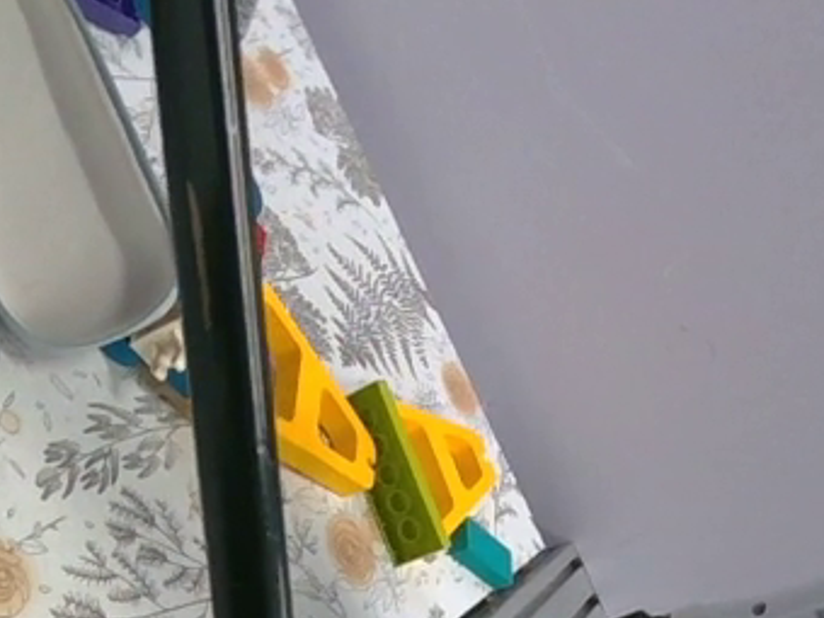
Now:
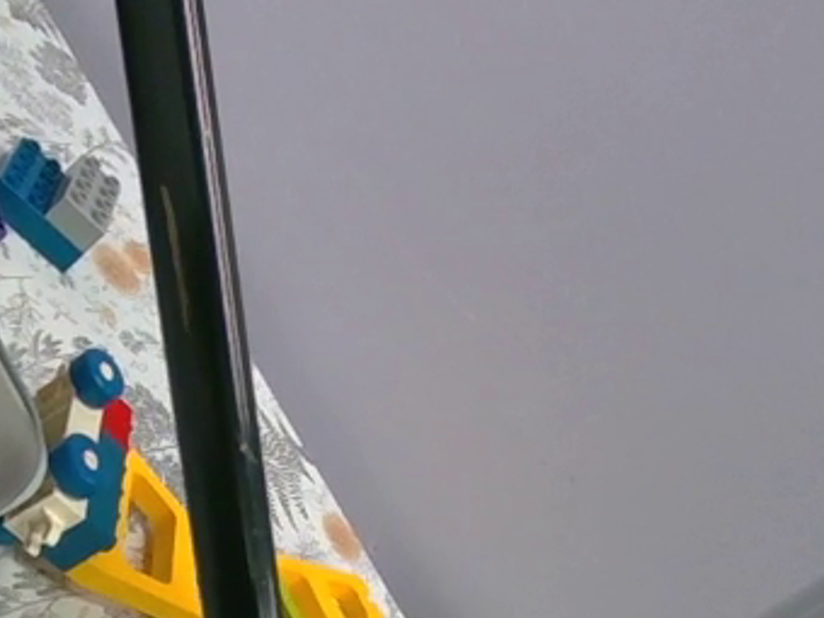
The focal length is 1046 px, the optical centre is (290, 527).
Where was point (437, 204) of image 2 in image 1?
[604, 30]
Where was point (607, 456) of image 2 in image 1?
[756, 328]
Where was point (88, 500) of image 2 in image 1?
hidden
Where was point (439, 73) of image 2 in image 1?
out of view
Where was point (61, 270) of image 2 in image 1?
hidden
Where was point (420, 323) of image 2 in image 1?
[568, 165]
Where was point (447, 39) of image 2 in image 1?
out of view
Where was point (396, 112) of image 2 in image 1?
out of view
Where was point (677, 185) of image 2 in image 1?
out of view
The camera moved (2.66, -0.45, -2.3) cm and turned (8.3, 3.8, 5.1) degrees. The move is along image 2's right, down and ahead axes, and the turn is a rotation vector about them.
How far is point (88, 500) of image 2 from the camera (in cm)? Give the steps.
Same point in image 1: hidden, so can't triangulate
Depth ≈ 46.0 cm
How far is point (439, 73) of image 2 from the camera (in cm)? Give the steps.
Same point in image 1: out of view, so can't triangulate
Depth ≈ 71.0 cm
